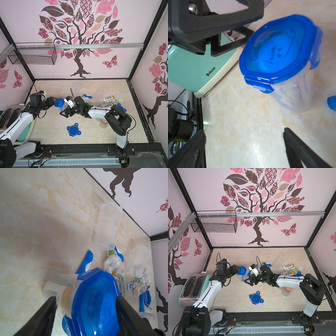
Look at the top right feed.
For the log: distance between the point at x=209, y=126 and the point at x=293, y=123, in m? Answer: About 0.26 meters.
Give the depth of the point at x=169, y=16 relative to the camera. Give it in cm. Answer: About 7 centimeters.
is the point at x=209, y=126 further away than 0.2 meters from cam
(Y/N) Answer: Y.
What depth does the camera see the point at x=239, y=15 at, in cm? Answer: About 9 centimeters.
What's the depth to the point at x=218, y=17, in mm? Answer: About 81 millimeters.
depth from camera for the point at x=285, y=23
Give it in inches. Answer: About 4 inches.
